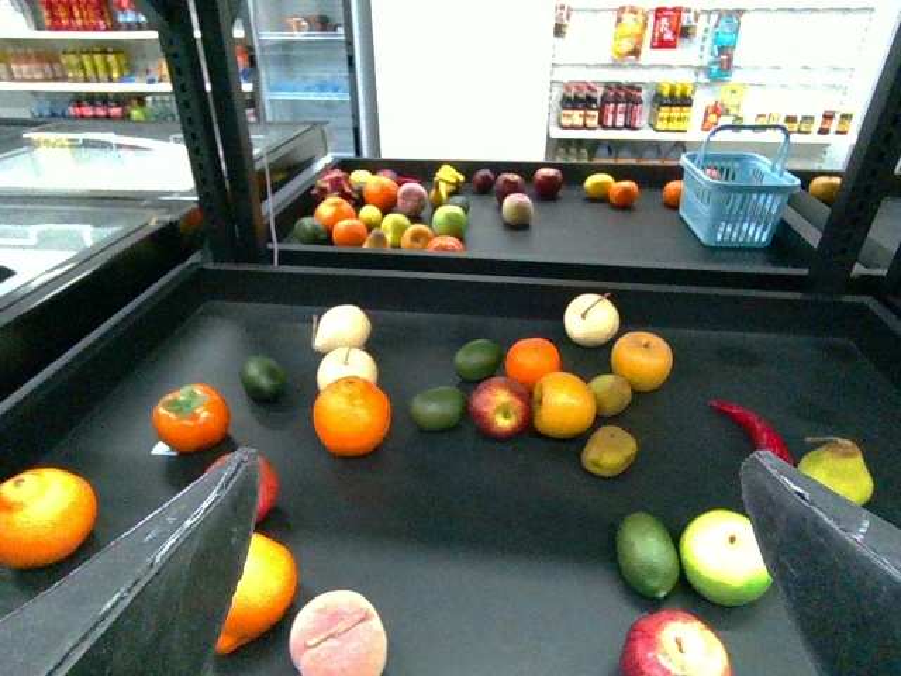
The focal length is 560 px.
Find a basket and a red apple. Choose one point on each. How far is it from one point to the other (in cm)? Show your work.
Basket: at (734, 210), depth ≈ 133.7 cm
Red apple: at (668, 641), depth ≈ 43.9 cm
Difference across the image ≈ 75.4 cm
Depth difference = 133.7 − 43.9 = 89.8 cm
Straight-line distance = √(difference across the image² + depth difference²) = √(75.4² + 89.8²) = 117.3 cm
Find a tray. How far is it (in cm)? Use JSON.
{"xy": [473, 538], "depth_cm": 60.3}
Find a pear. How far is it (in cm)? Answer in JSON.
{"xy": [836, 465], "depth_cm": 60.6}
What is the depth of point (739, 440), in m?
0.737
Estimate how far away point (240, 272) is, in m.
1.029
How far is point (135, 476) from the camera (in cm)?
67.8
